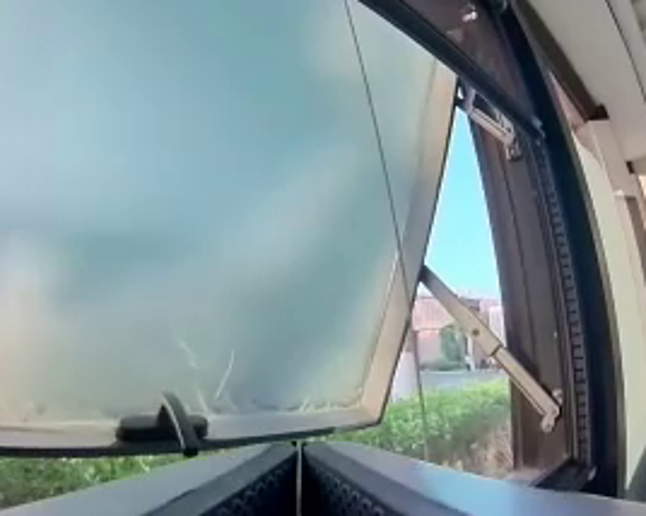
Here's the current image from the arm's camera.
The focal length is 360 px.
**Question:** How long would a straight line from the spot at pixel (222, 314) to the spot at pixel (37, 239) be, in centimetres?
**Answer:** Approx. 24.8 centimetres.

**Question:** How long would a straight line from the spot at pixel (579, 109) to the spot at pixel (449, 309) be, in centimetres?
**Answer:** Approx. 194.8 centimetres.

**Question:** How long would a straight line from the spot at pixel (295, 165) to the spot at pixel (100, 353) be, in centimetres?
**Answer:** Approx. 36.0 centimetres.

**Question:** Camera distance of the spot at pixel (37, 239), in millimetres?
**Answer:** Approx. 329 millimetres.

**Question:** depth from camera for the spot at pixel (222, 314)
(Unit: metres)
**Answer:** Approx. 0.476 metres.

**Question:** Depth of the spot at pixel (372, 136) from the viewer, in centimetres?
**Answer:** Approx. 58.4 centimetres.

